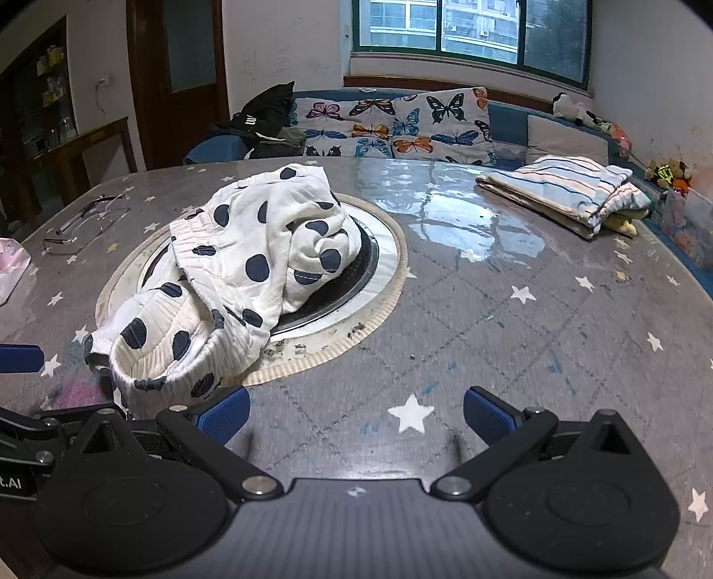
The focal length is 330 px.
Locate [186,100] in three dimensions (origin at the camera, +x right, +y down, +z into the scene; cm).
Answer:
(-131.1, -161.3, 195.3)

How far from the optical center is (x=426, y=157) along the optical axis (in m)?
1.637

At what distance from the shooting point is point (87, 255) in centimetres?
35.6

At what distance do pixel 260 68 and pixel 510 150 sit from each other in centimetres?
167.7

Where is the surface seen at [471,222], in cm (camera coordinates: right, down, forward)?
(14.5, -10.8, 38.9)

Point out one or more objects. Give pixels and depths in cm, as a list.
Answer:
- folded striped garment (566,187): 39.4 cm

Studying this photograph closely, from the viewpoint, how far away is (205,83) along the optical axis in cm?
192.5

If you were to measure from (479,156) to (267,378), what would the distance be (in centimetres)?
187.1

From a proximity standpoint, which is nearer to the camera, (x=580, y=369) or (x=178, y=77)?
(x=580, y=369)

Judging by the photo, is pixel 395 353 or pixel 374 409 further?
pixel 395 353

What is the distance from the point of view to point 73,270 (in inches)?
12.98

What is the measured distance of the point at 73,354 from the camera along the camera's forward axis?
0.733 ft

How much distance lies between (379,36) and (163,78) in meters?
1.769

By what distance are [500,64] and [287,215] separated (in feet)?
9.350

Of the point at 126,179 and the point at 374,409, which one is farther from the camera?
the point at 126,179

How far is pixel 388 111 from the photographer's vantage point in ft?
5.307

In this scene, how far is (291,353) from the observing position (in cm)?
23.3

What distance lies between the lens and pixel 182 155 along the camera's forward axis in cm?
223.8
